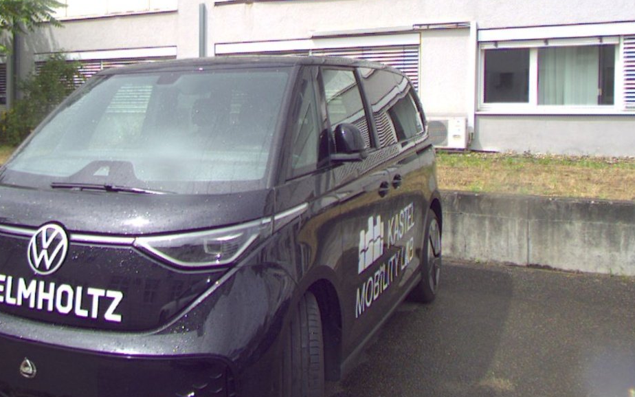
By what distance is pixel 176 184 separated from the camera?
9.93ft

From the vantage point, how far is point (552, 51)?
1264cm

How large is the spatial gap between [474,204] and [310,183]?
457cm

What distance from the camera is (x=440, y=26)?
12.8 m

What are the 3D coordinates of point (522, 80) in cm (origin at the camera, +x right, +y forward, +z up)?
(343, 1262, 199)

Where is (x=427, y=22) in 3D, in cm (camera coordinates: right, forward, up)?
(194, 1283, 308)

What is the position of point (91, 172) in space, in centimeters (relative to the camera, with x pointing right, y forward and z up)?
(-107, 313, 11)

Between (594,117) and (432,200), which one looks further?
(594,117)

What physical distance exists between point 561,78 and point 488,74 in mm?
2787

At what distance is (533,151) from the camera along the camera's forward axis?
38.7ft

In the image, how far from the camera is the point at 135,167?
3.21m

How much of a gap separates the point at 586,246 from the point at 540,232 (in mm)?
395

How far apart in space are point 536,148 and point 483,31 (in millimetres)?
2108

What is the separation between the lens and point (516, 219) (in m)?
7.41

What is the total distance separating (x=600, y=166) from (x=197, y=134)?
6.99 m

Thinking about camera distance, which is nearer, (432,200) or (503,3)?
(432,200)

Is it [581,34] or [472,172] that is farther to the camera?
[581,34]

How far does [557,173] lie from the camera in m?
9.72

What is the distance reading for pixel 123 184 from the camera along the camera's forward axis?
306 cm

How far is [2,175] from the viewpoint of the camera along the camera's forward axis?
11.2ft

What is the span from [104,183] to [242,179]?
679 mm

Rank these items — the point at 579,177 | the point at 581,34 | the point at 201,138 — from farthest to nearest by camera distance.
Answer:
1. the point at 581,34
2. the point at 579,177
3. the point at 201,138

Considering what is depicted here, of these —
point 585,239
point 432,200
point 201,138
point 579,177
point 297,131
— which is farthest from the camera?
point 579,177
